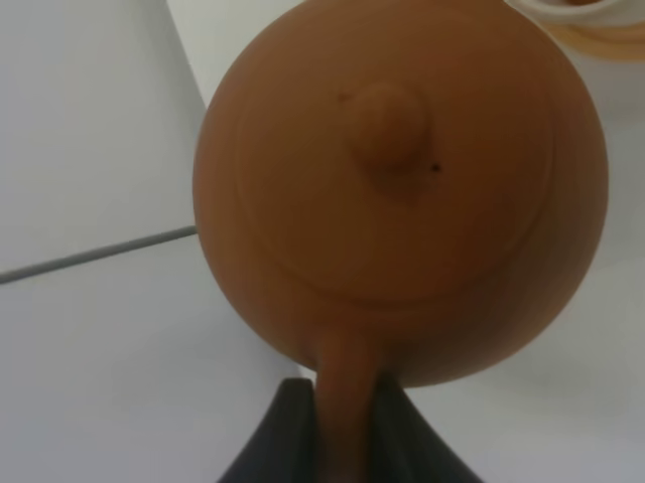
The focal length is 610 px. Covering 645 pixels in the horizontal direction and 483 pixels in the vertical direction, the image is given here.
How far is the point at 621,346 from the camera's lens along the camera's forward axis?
182mm

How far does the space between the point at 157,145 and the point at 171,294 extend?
75 millimetres

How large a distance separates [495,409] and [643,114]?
0.373 feet

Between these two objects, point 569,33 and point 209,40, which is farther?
point 209,40

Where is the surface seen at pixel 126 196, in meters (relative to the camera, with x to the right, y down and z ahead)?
(-0.098, -0.021, 0.310)

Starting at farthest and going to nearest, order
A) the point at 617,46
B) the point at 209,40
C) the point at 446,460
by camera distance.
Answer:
1. the point at 209,40
2. the point at 617,46
3. the point at 446,460

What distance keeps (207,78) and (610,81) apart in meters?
0.171

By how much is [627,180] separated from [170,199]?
0.213 metres

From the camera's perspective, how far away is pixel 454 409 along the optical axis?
0.234 m

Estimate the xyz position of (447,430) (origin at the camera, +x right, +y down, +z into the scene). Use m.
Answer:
(0.049, 0.074, 0.239)

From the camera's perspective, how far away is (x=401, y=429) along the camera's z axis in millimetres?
84

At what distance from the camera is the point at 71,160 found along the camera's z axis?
310mm

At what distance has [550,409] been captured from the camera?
20.5cm

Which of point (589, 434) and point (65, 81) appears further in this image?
point (65, 81)

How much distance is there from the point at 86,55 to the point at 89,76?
0.035 ft

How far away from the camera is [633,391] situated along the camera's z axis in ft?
0.601

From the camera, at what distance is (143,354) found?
307 mm

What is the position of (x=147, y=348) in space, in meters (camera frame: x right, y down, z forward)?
(-0.087, 0.055, 0.307)

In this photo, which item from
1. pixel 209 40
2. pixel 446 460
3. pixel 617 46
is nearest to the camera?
pixel 446 460

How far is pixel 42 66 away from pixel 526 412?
0.274 m

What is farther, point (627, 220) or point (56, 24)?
point (56, 24)

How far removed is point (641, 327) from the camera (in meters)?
0.176

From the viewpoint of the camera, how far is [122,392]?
11.96 inches
